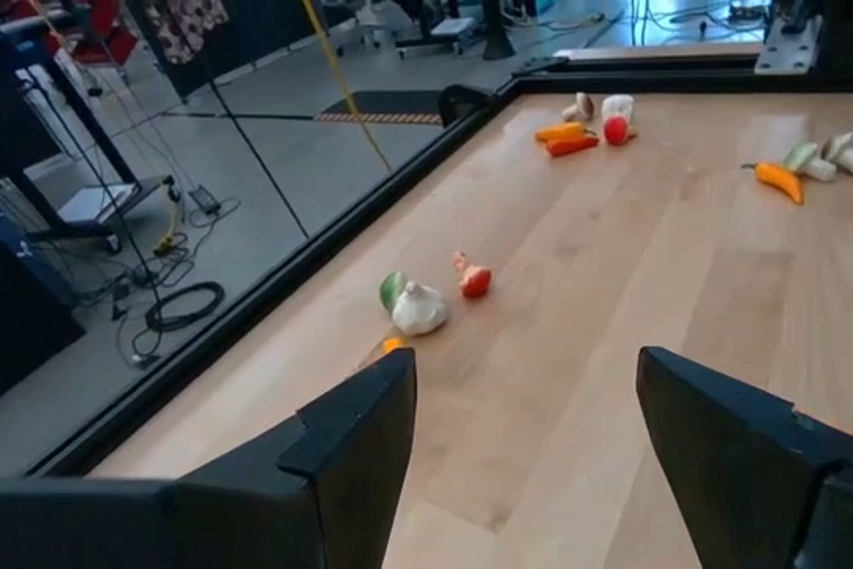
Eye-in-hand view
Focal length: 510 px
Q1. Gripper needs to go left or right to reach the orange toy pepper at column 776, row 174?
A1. right

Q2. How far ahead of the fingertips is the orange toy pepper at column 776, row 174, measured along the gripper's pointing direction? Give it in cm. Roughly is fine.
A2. 31

